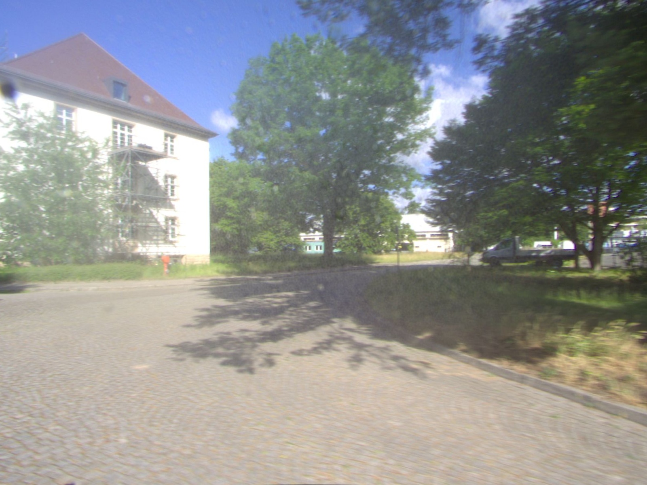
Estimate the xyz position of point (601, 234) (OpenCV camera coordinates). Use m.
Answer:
(11.61, -0.32, 17.13)

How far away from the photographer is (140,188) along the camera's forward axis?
3150 centimetres

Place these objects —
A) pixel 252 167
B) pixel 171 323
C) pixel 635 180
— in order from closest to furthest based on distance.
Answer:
pixel 171 323
pixel 635 180
pixel 252 167

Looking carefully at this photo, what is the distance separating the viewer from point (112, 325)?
7821mm

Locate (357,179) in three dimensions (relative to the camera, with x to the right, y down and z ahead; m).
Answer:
(2.83, -5.05, 33.44)

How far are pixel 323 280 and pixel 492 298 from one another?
1018 cm

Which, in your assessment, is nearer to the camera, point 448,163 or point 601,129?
point 601,129

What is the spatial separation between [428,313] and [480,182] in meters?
18.4

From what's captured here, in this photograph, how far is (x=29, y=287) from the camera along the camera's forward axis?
16235mm

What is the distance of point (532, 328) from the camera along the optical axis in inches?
228

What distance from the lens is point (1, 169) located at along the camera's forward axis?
2026 centimetres

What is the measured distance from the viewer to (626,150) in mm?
5003

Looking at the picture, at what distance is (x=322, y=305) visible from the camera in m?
11.1

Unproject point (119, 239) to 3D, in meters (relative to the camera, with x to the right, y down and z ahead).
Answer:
(-15.67, -0.19, 29.85)

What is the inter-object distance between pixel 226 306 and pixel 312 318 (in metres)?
2.80

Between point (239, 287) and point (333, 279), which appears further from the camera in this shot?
point (333, 279)

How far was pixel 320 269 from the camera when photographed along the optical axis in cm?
2896

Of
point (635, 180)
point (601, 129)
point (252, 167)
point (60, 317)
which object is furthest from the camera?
point (252, 167)

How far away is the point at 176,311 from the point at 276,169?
23.1 m

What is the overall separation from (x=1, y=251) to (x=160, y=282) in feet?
30.9

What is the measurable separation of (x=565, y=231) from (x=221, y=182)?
2131 cm

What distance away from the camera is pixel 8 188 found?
21.2 m

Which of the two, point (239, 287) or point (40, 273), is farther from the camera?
point (40, 273)
